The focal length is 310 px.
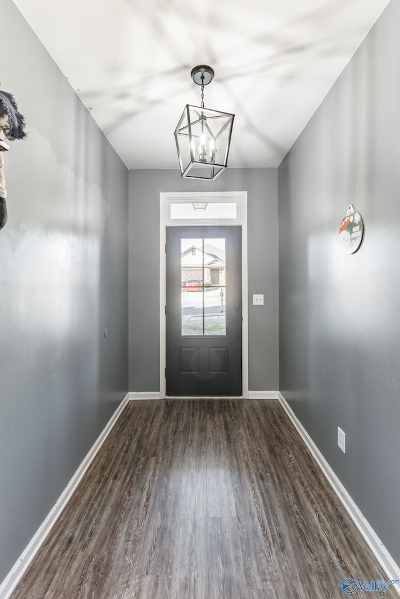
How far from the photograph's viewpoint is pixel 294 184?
2.88m

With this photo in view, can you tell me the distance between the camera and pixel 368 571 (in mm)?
1410

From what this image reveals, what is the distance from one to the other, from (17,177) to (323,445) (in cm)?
249

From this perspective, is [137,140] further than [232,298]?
No

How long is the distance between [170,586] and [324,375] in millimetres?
1516

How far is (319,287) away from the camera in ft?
7.51

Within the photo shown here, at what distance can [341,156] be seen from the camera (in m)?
1.91

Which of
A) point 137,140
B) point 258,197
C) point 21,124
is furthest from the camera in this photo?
point 258,197

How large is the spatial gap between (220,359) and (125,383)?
1095 millimetres

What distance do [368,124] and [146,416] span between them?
2.92 m

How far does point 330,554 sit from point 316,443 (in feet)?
2.92

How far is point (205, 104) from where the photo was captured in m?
2.23

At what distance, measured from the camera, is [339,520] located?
5.61 ft

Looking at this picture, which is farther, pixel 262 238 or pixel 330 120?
pixel 262 238

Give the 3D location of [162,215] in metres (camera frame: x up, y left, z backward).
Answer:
(0.95, 0.43, -3.48)

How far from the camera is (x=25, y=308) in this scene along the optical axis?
58.5 inches

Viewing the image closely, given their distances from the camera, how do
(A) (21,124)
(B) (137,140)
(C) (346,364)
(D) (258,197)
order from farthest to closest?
(D) (258,197), (B) (137,140), (C) (346,364), (A) (21,124)

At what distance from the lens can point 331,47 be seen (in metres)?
1.69

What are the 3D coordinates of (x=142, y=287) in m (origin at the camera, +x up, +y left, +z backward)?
(0.14, 0.66, -3.52)

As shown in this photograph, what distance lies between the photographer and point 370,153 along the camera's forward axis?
158 cm

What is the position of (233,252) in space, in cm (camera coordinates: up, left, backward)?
(54, -38, -351)

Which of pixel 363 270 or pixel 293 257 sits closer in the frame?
pixel 363 270

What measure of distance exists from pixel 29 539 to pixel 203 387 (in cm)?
225
